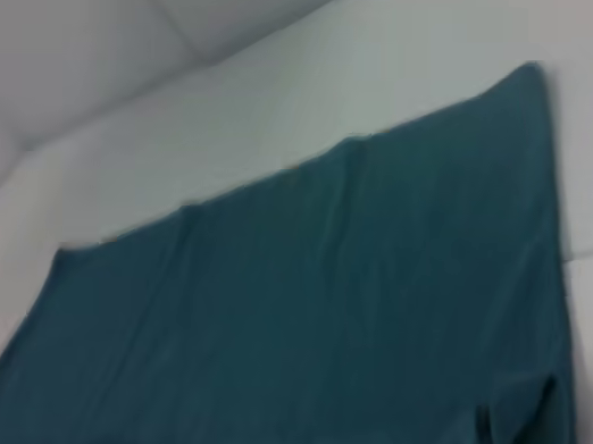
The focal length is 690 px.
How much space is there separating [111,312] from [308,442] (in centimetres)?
29.6

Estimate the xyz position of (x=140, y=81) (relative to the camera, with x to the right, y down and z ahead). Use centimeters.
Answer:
(-24.4, -22.0, 107.6)

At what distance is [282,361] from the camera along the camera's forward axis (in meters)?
0.437

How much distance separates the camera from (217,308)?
525mm

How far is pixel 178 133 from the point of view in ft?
2.878

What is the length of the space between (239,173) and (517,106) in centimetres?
28.7

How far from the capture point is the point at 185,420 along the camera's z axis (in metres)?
0.449

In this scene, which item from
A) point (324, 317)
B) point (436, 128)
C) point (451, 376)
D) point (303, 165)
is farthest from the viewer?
point (303, 165)

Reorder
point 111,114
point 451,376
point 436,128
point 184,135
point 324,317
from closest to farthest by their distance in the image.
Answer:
point 451,376 → point 324,317 → point 436,128 → point 184,135 → point 111,114

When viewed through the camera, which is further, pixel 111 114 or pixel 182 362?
pixel 111 114

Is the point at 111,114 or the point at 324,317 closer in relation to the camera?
the point at 324,317

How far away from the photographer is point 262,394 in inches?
16.71

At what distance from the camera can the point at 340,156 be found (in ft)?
1.940

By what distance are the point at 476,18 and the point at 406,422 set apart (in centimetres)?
42.7

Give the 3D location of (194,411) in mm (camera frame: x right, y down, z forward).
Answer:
(-66, 124, 449)

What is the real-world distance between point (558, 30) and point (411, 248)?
23.4cm

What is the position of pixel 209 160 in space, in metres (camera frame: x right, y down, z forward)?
(-0.095, -0.067, 0.752)

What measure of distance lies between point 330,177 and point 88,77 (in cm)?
66.0

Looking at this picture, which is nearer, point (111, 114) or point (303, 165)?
point (303, 165)

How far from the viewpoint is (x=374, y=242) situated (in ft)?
1.560

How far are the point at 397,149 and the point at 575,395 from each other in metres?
0.276

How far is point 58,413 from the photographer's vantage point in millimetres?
540

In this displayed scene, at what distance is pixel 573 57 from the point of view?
1.671 feet
